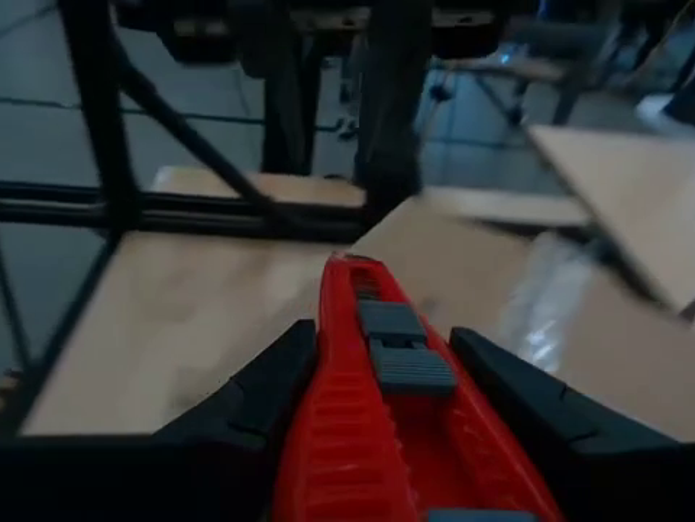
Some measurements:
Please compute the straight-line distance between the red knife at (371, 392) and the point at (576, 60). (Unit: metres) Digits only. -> 2.912
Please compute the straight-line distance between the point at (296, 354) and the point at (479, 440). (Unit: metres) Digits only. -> 0.035
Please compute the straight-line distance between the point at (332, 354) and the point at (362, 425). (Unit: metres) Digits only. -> 0.019
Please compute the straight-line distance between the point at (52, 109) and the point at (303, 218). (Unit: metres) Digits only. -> 2.146
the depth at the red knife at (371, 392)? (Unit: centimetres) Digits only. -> 7.5
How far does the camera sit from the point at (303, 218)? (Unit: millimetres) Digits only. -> 696
